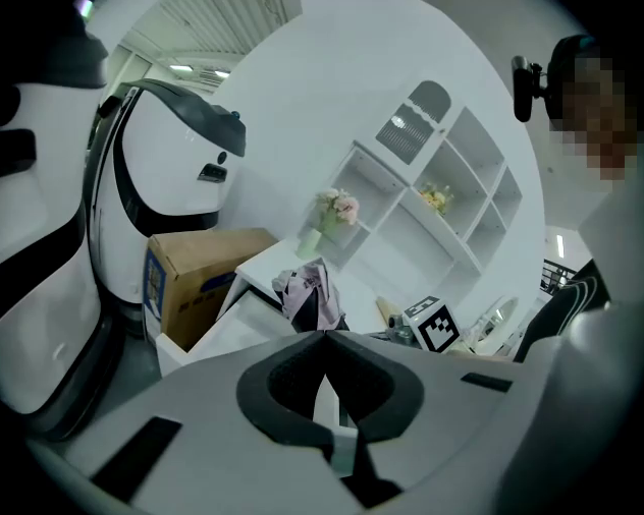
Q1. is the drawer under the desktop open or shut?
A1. it's pulled open.

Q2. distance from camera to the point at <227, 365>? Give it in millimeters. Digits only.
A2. 56

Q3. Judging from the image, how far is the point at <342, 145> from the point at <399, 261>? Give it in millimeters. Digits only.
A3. 800

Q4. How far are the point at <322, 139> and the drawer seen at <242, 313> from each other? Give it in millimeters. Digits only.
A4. 956

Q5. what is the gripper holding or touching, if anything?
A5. there's a crumpled, fabric-like thing right at its tips, but it's hard to tell if it's actually gripped.

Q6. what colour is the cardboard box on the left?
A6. brown with some blue markings

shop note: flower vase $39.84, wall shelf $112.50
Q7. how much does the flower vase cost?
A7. the flower vase costs $39.84.

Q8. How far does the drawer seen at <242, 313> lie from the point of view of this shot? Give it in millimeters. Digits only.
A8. 432

